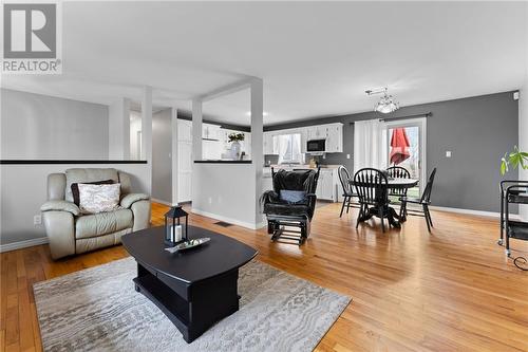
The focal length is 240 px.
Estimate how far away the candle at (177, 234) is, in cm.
183.4
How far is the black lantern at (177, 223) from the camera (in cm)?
184.0
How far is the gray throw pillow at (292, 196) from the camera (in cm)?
352.7
